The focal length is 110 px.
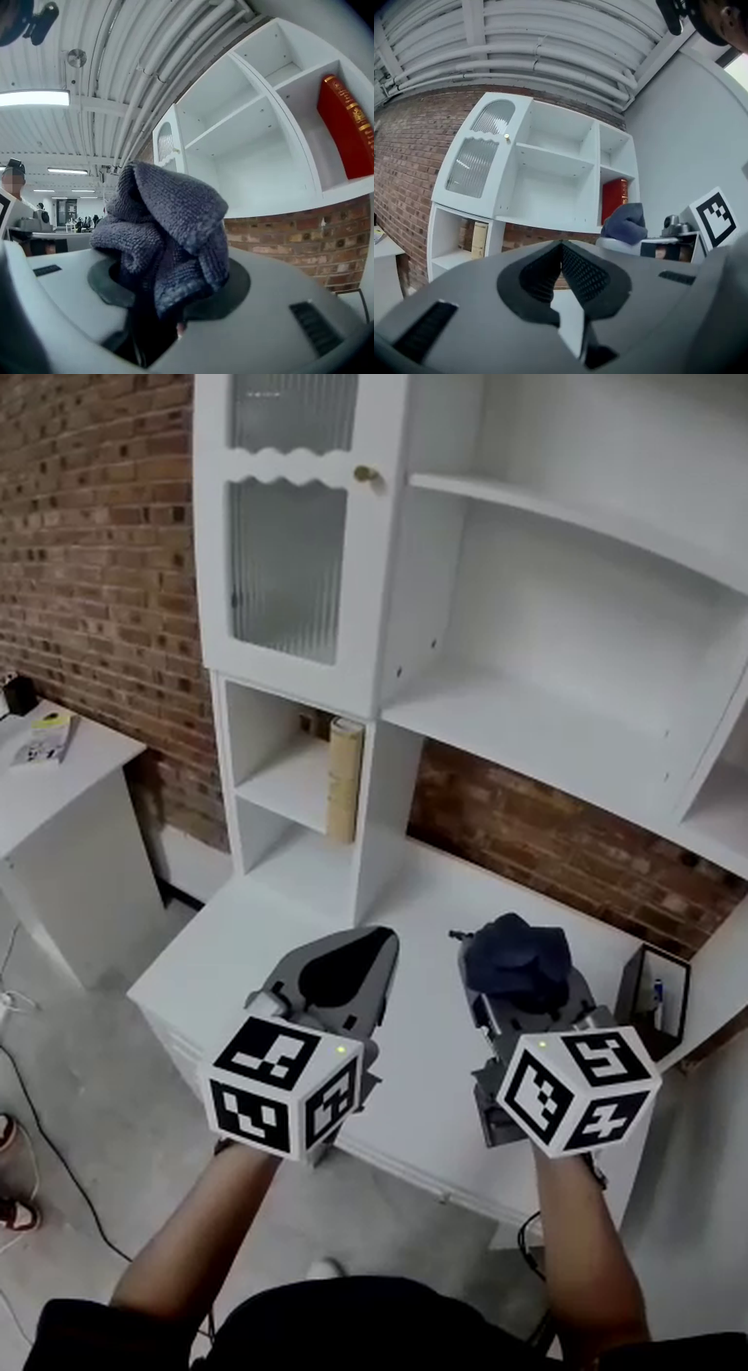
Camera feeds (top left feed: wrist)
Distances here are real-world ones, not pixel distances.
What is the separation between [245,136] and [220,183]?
0.945 feet

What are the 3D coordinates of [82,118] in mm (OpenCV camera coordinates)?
(-1664, -1124, 1141)

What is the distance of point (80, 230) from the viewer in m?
1.773

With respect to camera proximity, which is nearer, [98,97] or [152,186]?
[152,186]

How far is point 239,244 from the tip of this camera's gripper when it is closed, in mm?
661

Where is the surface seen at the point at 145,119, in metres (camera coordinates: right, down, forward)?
(-0.588, -1.004, 1.402)

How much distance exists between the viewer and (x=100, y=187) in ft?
9.809

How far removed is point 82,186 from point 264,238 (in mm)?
4460

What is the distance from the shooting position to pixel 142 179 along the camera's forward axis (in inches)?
2.81

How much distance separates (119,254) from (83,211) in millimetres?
4885

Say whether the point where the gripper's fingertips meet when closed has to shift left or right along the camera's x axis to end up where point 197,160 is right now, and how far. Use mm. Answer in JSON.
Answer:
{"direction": "right", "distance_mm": 71}

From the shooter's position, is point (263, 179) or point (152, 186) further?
point (263, 179)

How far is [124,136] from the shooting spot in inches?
59.72

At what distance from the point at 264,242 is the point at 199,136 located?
0.610 metres

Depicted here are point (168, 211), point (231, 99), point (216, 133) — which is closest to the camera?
point (168, 211)

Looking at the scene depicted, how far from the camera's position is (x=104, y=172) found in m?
2.777

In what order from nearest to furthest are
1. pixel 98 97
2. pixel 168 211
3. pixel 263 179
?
1. pixel 168 211
2. pixel 263 179
3. pixel 98 97

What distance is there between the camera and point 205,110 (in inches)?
24.72

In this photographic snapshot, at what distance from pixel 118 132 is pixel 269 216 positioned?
2.544m

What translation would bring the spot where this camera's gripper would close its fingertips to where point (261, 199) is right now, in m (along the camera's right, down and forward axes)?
(0.371, 0.008, 0.368)

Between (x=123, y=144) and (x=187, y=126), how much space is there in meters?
1.892

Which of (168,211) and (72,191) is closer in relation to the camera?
(168,211)

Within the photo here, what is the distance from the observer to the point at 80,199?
297.5 centimetres

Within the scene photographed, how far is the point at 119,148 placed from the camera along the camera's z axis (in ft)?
5.860

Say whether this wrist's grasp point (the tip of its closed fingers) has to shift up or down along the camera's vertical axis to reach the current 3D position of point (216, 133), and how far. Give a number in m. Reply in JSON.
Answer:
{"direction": "up", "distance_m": 0.262}

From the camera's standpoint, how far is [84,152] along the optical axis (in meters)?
1.935

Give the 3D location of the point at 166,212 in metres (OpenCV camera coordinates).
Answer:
(-0.012, 0.016, 0.065)
